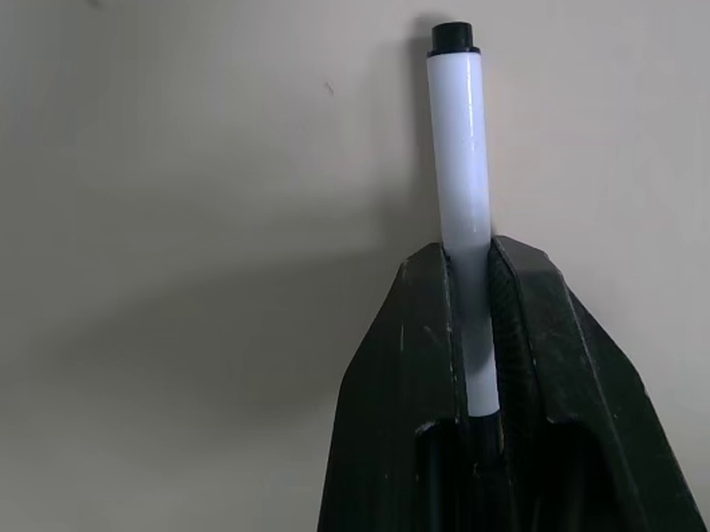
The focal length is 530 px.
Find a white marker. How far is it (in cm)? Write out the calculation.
Position in the image: (453, 56)
Endpoints: (451, 23), (474, 416)
Span in pixels = sqrt((474 - 451)^2 + (416 - 23)^2) = 394 px
Actual span: about 7.2 cm
Distance = focal length * actual span / span in pixels = 530 * 7.2 / 394 = 9.7 cm
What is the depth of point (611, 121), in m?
0.095
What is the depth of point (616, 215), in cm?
9.8
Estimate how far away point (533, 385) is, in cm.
6.4
